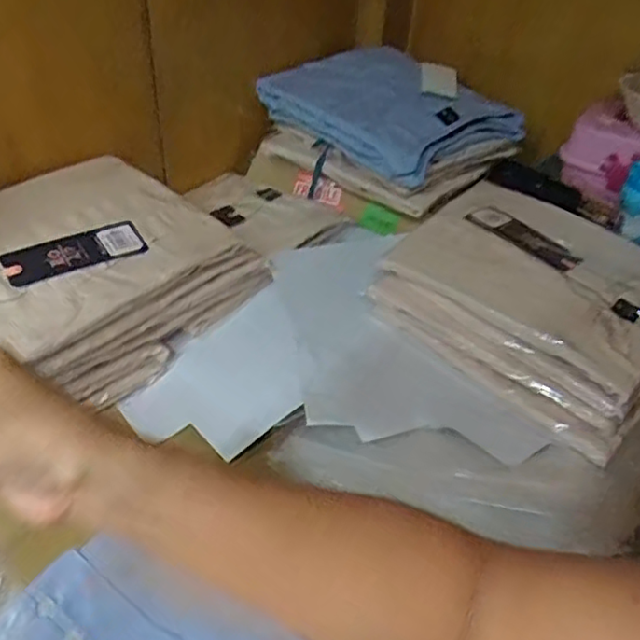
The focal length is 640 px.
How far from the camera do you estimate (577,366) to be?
21.59 inches

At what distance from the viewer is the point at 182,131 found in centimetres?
87.5

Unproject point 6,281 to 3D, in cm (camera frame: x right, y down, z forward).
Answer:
(-26.4, -3.3, 54.0)

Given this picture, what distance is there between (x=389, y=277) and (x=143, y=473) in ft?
1.347

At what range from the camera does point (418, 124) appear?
764 millimetres

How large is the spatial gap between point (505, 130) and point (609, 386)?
39.5cm

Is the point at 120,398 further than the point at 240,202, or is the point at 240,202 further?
the point at 240,202

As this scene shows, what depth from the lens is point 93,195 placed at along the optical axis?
63.6 centimetres

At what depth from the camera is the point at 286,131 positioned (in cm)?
85.3

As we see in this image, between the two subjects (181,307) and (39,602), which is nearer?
(39,602)

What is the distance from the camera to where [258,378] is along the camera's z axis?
597mm

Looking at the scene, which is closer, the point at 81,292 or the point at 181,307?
the point at 81,292

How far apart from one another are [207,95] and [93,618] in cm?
67.0

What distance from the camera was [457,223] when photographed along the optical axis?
66.4 centimetres

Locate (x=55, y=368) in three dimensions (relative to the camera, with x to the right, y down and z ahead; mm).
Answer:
(-210, 39, 507)

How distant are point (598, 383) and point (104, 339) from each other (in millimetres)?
424

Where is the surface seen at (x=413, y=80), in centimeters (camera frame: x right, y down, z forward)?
(12.1, -30.9, 82.5)

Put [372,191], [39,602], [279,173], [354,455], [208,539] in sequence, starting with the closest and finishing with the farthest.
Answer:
[208,539], [39,602], [354,455], [372,191], [279,173]

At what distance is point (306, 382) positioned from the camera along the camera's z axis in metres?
0.590

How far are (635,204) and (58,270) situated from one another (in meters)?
0.598

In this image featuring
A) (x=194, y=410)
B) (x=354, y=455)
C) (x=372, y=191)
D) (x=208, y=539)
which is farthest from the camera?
(x=372, y=191)

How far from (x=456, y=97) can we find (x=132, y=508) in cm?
70.2

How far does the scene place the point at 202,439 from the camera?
22.26 inches
